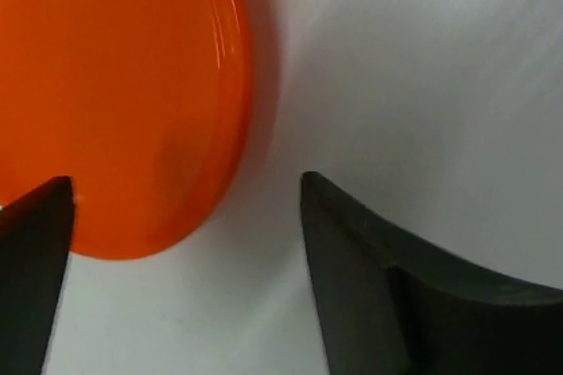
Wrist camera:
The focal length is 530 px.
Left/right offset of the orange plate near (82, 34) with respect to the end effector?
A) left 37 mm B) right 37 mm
A)
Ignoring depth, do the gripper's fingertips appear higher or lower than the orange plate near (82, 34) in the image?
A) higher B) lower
B)
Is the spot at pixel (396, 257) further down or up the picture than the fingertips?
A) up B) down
B)
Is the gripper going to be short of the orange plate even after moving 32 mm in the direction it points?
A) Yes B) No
A)
